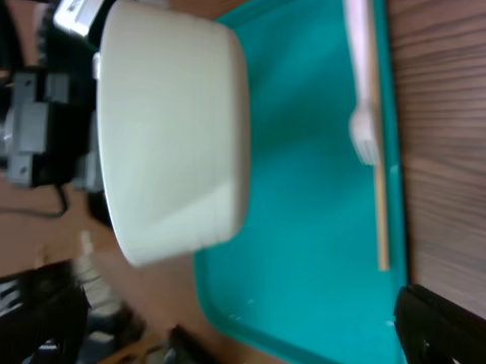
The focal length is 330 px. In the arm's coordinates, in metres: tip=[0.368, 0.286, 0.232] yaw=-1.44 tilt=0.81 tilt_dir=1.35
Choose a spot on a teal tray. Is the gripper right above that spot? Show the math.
Teal tray: at (299, 296)
Spot straight below the gripper: (453, 188)
Error right in the image: about -0.138 m
Error up in the image: about -0.145 m
Image right, in the arm's axes = (cos(yaw), sin(yaw)) = (cos(-1.44), sin(-1.44)) = (0.130, -0.991)
Image up, in the arm's axes = (-sin(yaw), cos(yaw)) = (0.991, 0.130)
Move = error right * image right + error up * image up = -0.138 * (0.130, -0.991) + (-0.145) * (0.991, 0.130) = (-0.162, 0.118) m
Goal = tip + move = (0.368, 0.286) + (-0.162, 0.118) = (0.206, 0.404) m
Distance to move = sqrt((-0.162)^2 + 0.118^2) = 0.200 m
Lined up (within 0.02 m)? 0.200 >= 0.02, so no
